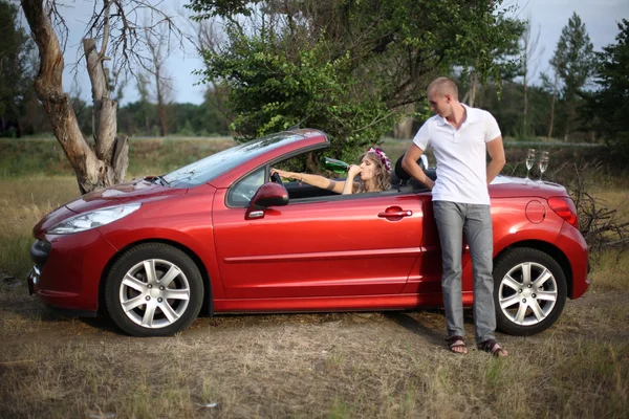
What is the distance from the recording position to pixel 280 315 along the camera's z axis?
6133 millimetres

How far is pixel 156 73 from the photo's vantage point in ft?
33.9

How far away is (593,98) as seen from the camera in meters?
24.5

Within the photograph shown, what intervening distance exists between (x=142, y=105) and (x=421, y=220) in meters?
50.3

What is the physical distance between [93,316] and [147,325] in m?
0.46

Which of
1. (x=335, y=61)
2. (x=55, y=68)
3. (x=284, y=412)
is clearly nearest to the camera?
(x=284, y=412)

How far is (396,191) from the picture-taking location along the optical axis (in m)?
5.56

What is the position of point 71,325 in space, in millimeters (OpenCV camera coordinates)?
(-1915, 914, 5750)

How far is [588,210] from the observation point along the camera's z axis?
28.6 ft

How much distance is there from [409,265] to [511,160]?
2177cm

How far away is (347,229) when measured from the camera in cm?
534

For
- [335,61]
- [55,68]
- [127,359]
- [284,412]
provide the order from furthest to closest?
[335,61] > [55,68] > [127,359] > [284,412]

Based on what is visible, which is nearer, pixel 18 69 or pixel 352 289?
pixel 352 289

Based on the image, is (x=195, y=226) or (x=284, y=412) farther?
(x=195, y=226)

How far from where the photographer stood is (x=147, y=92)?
148 ft

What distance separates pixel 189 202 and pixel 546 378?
8.86 feet

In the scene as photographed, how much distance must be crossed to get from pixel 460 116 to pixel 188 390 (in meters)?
2.62

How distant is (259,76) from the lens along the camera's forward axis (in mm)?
12633

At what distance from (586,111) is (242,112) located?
15597 millimetres

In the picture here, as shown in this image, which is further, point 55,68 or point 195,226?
point 55,68

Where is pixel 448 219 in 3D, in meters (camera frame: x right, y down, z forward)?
(0.94, 0.07, 5.13)

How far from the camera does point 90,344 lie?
5172 mm

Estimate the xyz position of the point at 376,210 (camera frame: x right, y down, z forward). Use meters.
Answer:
(0.46, 0.00, 5.40)
